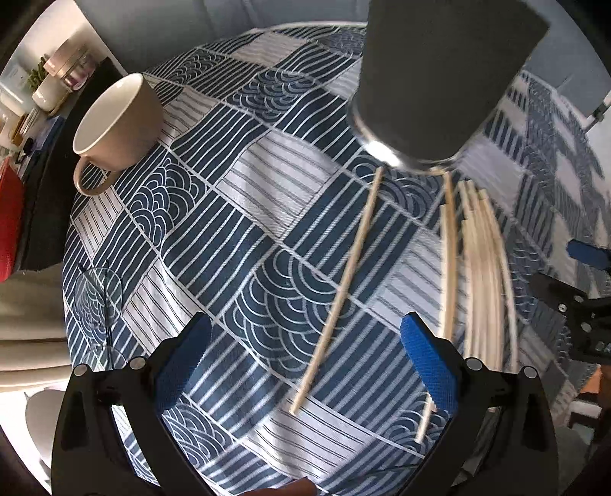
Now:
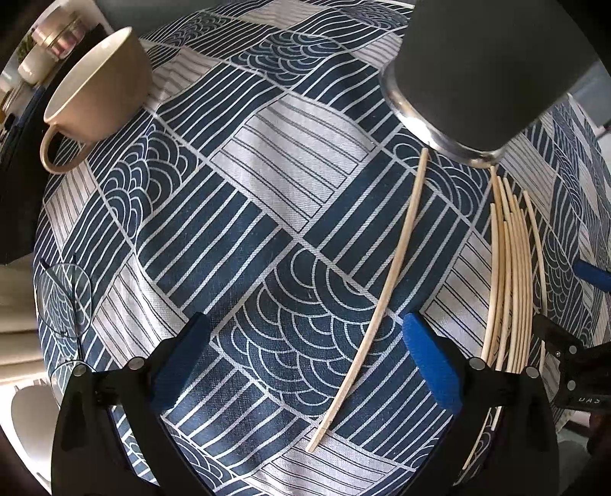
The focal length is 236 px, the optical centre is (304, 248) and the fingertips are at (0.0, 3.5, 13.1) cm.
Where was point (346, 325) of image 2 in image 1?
[315, 305]
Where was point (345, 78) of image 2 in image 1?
[317, 112]
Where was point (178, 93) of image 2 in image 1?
[186, 131]
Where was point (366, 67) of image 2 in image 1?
[335, 99]
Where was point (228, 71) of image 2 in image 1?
[225, 111]
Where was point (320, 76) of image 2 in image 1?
[297, 112]
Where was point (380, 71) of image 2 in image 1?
[348, 101]
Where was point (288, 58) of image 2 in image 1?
[272, 97]
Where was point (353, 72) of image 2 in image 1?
[324, 106]
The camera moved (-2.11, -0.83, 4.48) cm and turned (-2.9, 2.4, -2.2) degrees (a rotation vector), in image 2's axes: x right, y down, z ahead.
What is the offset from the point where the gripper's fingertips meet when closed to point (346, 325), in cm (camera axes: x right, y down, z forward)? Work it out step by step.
Match in image 1: (315, 305)
Lens distortion: small
With the camera's turn undone = (315, 305) rotated by (2.9, -2.4, 2.2) degrees = (303, 293)
Parallax in x = 303 - 346 = -43 px
Pixels from centre = 303 - 304 = -1 px
Depth = (focal length × move right - pixels from centre × move ahead) / parallax = (236 × (-2.11) - (-1) × 4.48) / (-43) = (-497.96 - (-4.48)) / (-43) = -493.48 / (-43) = 11.5 cm
Right of the camera ≈ 2.1 cm
Down from the camera ≈ 3.9 cm
Offset = (right, down, depth) - fingertips = (2.1, 3.9, 11.5) - (0.0, 3.5, 13.1) = (2.1, 0.4, -1.6) cm
Would closing now pinch that exact spot? maybe
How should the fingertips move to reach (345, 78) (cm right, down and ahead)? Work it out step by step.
Match in image 1: (317, 112)
Lens distortion: too large to triangulate
Depth ≈ 13.7 cm
Right of the camera ≈ 3.0 cm
Down from the camera ≈ -12.5 cm
Offset = (right, down, depth) - fingertips = (3.0, -12.5, 13.7) - (0.0, 3.5, 13.1) = (3.0, -16.0, 0.6) cm
Would closing now pinch that exact spot? no
